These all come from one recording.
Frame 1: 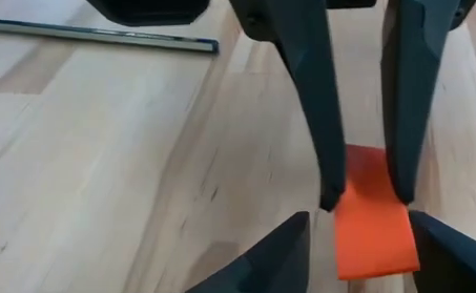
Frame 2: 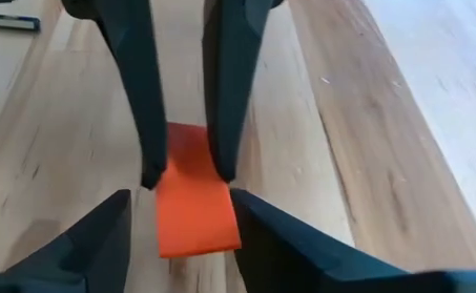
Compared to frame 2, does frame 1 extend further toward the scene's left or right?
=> Left.
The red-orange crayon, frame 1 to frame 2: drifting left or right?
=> Left.
